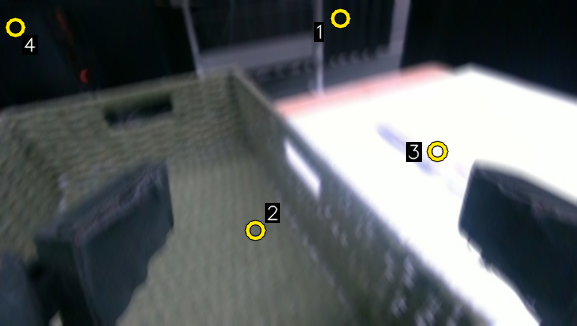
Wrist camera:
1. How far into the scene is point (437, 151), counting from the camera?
40.6 cm
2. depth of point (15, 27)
110.5 cm
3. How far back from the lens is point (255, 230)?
31.2 cm
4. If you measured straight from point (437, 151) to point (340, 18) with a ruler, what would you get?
219.1 cm
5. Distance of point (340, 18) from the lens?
228.3 cm
